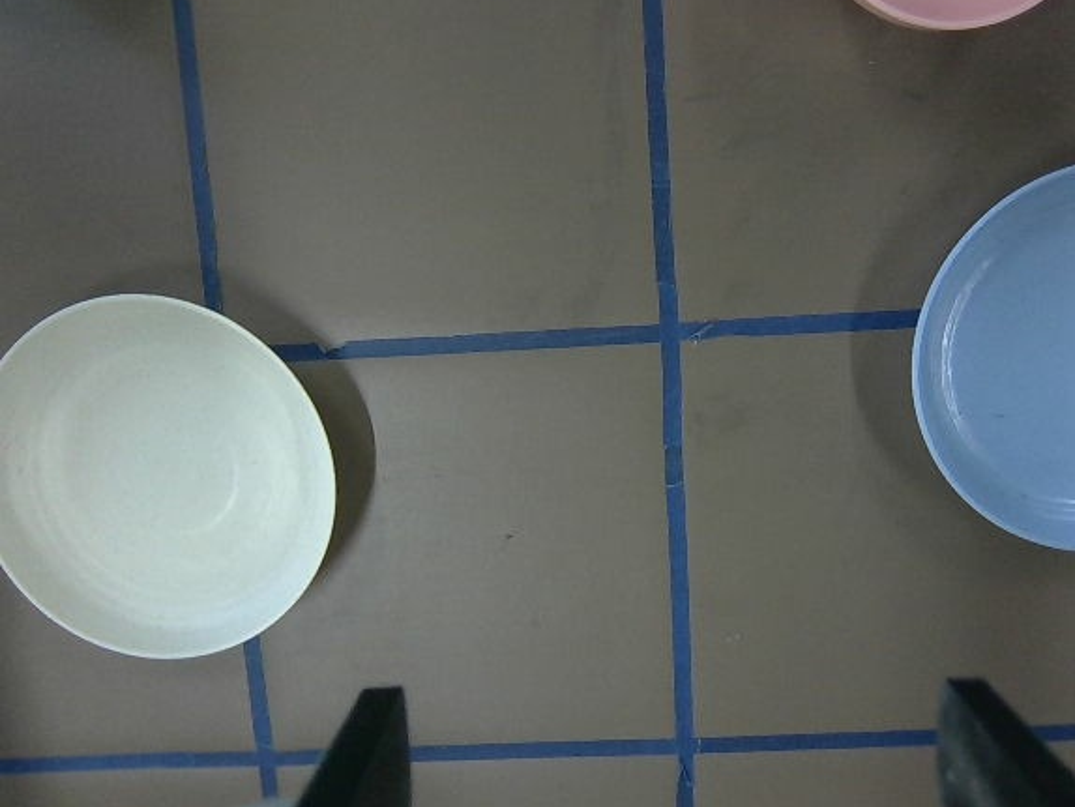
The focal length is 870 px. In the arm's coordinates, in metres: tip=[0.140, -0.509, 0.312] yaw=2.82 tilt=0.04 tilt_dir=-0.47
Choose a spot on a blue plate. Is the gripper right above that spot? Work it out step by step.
Blue plate: pixel (1055, 356)
Going straight down, the gripper lands at: (647, 433)
Error right in the image ≈ 0.216 m
Error up in the image ≈ 0.038 m
Image right, in the arm's axes = (cos(yaw), sin(yaw)) = (cos(2.82), sin(2.82)) = (-0.949, 0.316)
Image up, in the arm's axes = (-sin(yaw), cos(yaw)) = (-0.316, -0.949)
Move = error right * image right + error up * image up = 0.216 * (-0.949, 0.316) + 0.038 * (-0.316, -0.949) = (-0.217, 0.032) m
New position = tip + move = (0.140, -0.509) + (-0.217, 0.032) = (-0.077, -0.477) m
Distance to move = sqrt((-0.217)^2 + 0.032^2) = 0.219 m
Lined up (within 0.02 m)? 0.219 >= 0.02, so no
